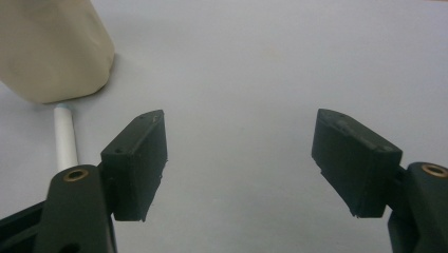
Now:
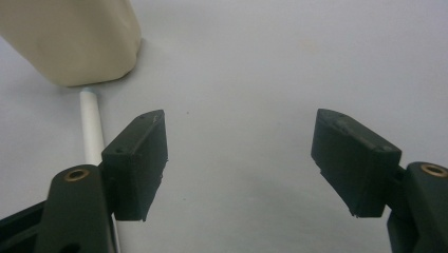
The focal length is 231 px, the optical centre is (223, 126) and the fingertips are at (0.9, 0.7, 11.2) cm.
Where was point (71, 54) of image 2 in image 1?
[42, 72]
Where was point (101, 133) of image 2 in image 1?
[75, 149]
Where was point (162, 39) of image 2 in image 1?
[133, 53]
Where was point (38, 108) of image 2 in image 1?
[13, 125]
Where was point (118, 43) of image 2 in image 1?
[89, 60]
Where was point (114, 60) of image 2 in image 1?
[86, 76]
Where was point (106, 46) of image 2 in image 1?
[77, 64]
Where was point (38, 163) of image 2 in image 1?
[13, 180]
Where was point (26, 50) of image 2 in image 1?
out of view
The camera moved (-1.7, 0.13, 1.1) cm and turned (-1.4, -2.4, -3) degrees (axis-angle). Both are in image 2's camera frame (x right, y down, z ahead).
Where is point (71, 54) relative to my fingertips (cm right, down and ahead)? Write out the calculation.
In image 1: (42, 72)
Lens distortion: small
With the camera's turn undone = (42, 72) rotated by (1.4, 2.4, 3) degrees = (59, 59)
Parallax in x = 59 − 71 = -12 px
Pixels from centre = 59 − 223 = -164 px
Depth = (focal length × move right − pixels from centre × move ahead) ÷ parallax = (231 × (-1.7) − (-164) × 1.1) ÷ (-12) = (-392.7 − (-180.4)) ÷ (-12) = -212.3 ÷ (-12) = 17.7 cm
Right of the camera ≈ -11.8 cm
Down from the camera ≈ -5.6 cm
From the fingertips = (right, down, depth) − fingertips = (-11.8, -5.6, 17.7) − (0.9, 0.7, 11.2) = (-12.7, -6.3, 6.5) cm
Between the fingers? no
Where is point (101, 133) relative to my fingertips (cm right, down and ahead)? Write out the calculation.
In image 1: (75, 149)
Lens distortion: small, but the point shifts too little to triangulate reliably
Depth ≈ 17.3 cm
Right of the camera = (x − centre x) × depth ÷ focal length = (101 − 223) × 17.3 ÷ 231 = -9.1 cm
Down from the camera = (y − centre y) × depth ÷ focal length = (133 − 126) × 17.3 ÷ 231 = 0.5 cm
From the fingertips = (right, down, depth) − fingertips = (-9.1, 0.5, 17.3) − (0.9, 0.7, 11.2) = (-10.0, -0.2, 6.1) cm
Between the fingers? no
